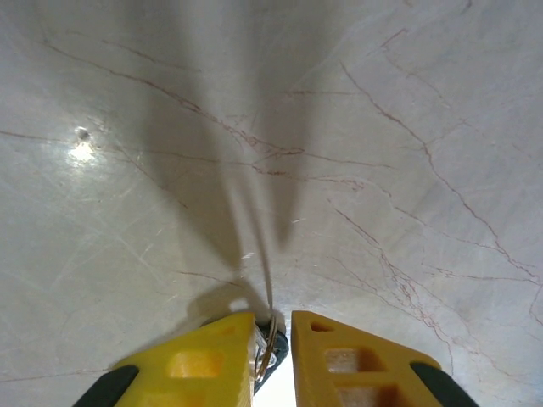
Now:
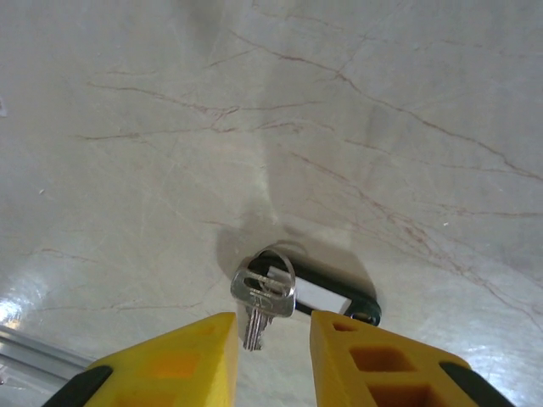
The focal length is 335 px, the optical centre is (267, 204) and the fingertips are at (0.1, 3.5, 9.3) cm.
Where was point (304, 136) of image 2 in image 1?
[359, 196]
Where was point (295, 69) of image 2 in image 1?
[388, 129]
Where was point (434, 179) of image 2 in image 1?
[445, 248]
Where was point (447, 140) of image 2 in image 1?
[471, 220]
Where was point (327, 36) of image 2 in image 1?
[435, 108]
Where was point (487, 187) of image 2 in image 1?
[474, 258]
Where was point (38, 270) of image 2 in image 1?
out of view
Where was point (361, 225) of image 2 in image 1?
[366, 282]
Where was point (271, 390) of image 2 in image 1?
out of view
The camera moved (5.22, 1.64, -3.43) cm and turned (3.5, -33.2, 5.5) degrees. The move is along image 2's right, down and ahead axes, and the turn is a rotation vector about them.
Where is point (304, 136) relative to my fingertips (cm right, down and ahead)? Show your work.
Same point in image 1: (359, 196)
Lens distortion: small
Corrected for the turn = (359, 196) rotated by (-3.5, 33.2, -5.5) degrees = (645, 193)
Shift in x = 645 - 304 = 341 px
Pixels from centre = 645 - 267 = 378 px
Depth = (focal length * move right - pixels from centre * move ahead) / shift = (335 * 5.22 - 378 * (-3.43)) / 341 = (1748.7 - (-1296.54)) / 341 = 3045.24 / 341 = 8.9 cm
Right of the camera = (x - centre x) * depth / focal length = (304 - 267) * 8.9 / 335 = 1.0 cm
Down from the camera = (y - centre y) * depth / focal length = (136 - 204) * 8.9 / 335 = -1.8 cm
Offset = (right, down, depth) - fingertips = (1.0, -1.8, 8.9) - (0.1, 3.5, 9.3) = (0.9, -5.3, -0.4) cm
Is that point where the fingertips would close? no
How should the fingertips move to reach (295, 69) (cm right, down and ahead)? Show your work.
Same point in image 1: (388, 129)
Lens distortion: small
Corrected for the turn = (388, 129) rotated by (-3.5, 33.2, -5.5) degrees = (691, 86)
Shift in x = 691 - 295 = 396 px
Pixels from centre = 691 - 267 = 424 px
Depth = (focal length * move right - pixels from centre * move ahead) / shift = (335 * 5.22 - 424 * (-3.43)) / 396 = (1748.7 - (-1454.32)) / 396 = 3203.02 / 396 = 8.1 cm
Right of the camera = (x - centre x) * depth / focal length = (295 - 267) * 8.1 / 335 = 0.7 cm
Down from the camera = (y - centre y) * depth / focal length = (69 - 204) * 8.1 / 335 = -3.3 cm
Offset = (right, down, depth) - fingertips = (0.7, -3.3, 8.1) - (0.1, 3.5, 9.3) = (0.6, -6.8, -1.2) cm
Is that point where the fingertips would close? no
